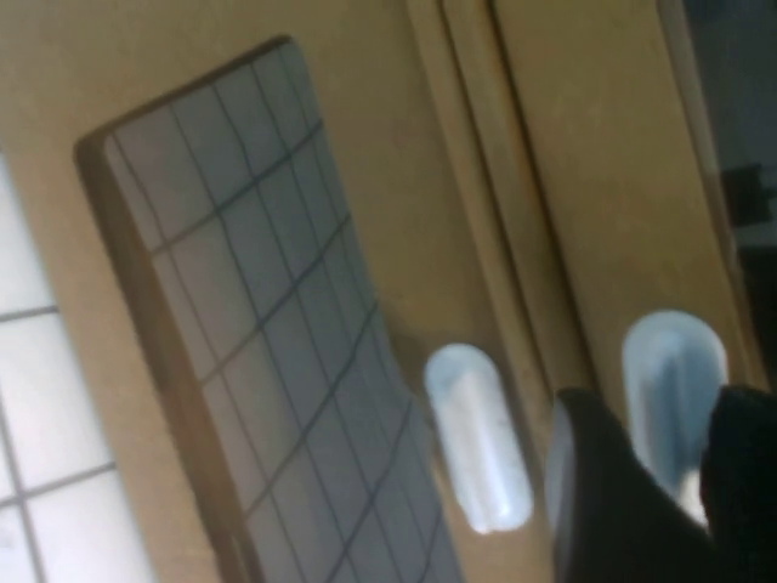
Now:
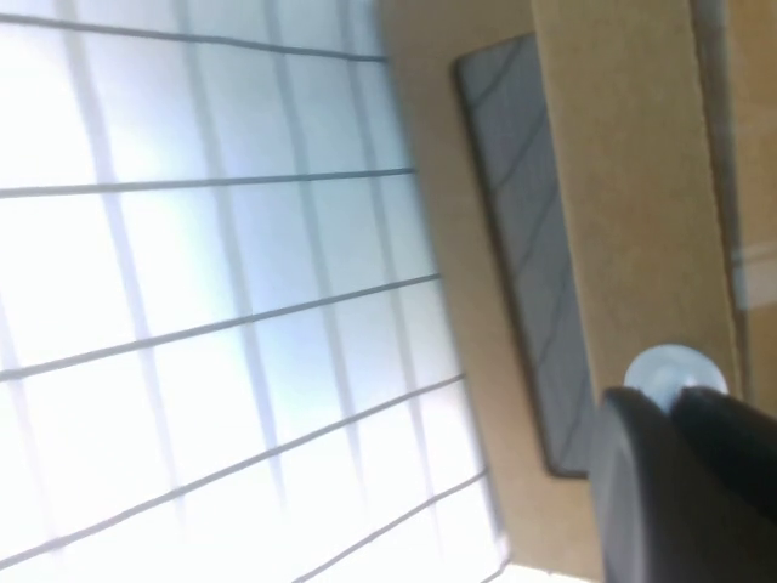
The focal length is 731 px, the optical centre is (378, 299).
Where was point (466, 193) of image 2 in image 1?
[124, 343]
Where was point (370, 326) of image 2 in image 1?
out of view
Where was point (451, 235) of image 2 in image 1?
[116, 403]
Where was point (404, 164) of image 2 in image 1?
[51, 297]
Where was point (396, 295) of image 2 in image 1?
[27, 508]
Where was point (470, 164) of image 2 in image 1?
[122, 299]
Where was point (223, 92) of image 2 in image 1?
out of view
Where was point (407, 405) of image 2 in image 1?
out of view
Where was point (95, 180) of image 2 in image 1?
out of view
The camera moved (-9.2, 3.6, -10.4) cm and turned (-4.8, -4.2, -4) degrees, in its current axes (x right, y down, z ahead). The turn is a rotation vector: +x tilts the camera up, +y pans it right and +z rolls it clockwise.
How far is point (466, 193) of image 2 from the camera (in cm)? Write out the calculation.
Match in image 1: (124, 343)
Lens distortion: small
Corrected for the turn = (124, 343) rotated by (4.8, 4.2, 4) degrees = (183, 266)
Shift in x = 183 - 466 = -283 px
Pixels from centre = 183 - 378 = -195 px
Depth = (focal length × move right - pixels from centre × move ahead) / shift = (731 × (-9.2) - (-195) × (-10.4)) / (-283) = (-6725.2 - 2028) / (-283) = -8753.2 / (-283) = 30.9 cm
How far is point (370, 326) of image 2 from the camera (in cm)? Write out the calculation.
Match in image 1: out of view, so can't triangulate
Depth ≈ 30.7 cm
